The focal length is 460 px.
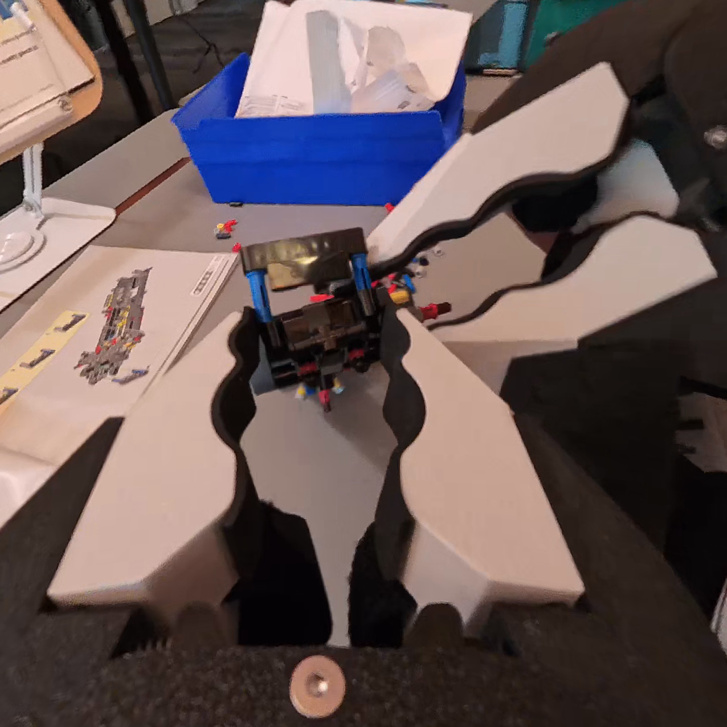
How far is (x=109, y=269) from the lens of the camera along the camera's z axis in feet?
1.555

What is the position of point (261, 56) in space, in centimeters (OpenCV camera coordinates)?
(-13.2, -38.5, 56.9)

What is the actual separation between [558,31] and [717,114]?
884mm

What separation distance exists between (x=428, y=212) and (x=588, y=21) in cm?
6.8

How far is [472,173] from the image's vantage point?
0.143 m

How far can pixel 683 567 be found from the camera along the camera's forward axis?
12.23 inches

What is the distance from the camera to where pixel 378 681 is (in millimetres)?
50

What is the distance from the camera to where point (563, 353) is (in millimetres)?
333

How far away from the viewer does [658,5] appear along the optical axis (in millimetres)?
136

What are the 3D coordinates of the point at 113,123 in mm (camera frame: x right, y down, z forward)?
(-1483, -1408, 2585)

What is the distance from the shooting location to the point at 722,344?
0.374m

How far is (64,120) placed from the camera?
444 millimetres

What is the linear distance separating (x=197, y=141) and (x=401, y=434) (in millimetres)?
492

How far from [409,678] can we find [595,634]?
2.6 cm

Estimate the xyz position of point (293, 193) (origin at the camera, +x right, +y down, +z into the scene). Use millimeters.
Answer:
(-83, -195, 521)

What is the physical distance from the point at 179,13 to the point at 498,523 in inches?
226.04

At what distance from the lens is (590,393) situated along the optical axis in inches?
12.19
